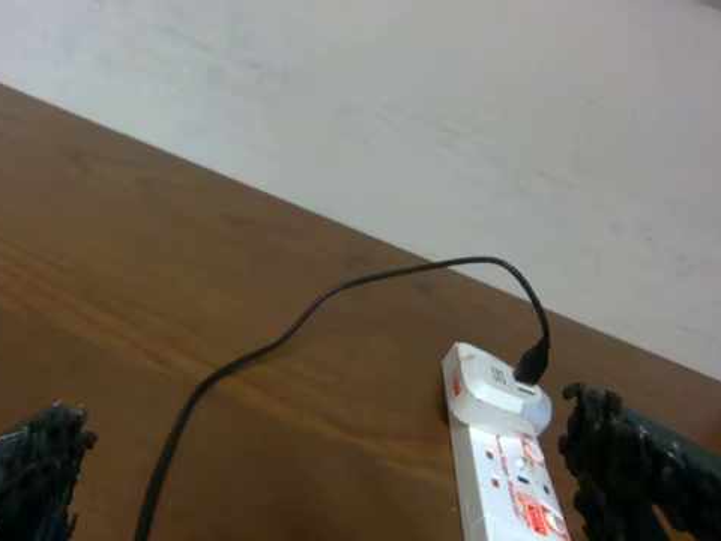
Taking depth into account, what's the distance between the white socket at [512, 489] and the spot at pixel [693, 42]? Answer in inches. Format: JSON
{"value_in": 18.6}
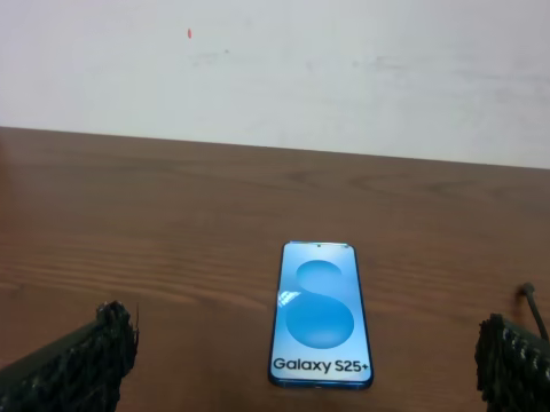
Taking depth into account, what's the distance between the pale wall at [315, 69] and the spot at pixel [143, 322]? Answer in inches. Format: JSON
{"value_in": 15.9}
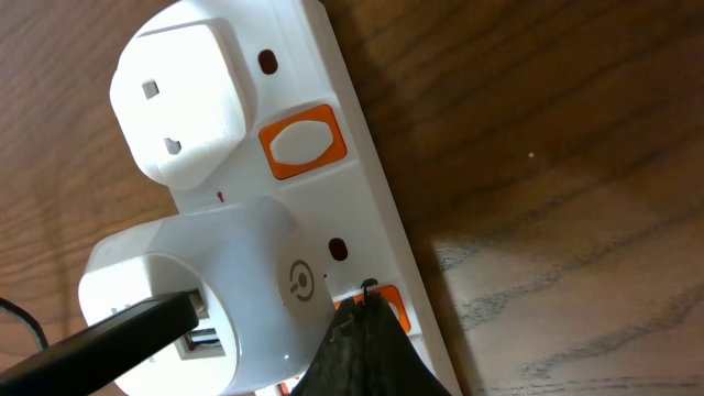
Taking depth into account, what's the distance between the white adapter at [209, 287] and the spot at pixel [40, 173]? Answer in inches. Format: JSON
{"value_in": 7.0}
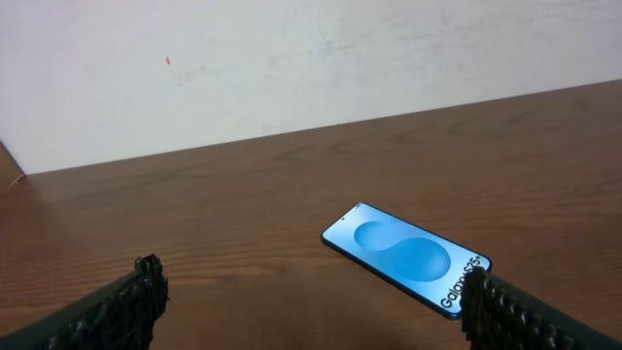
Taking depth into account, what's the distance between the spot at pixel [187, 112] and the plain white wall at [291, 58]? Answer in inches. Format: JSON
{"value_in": 8.5}
